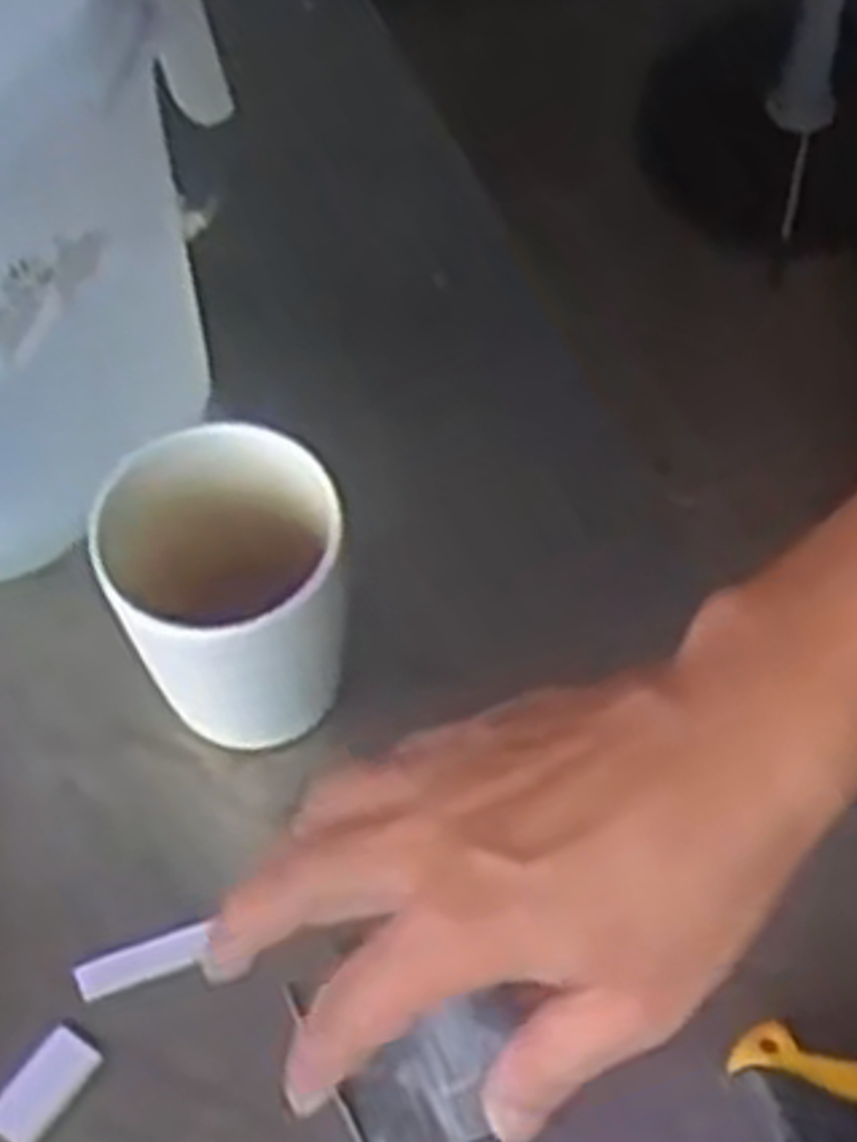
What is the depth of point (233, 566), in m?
0.552
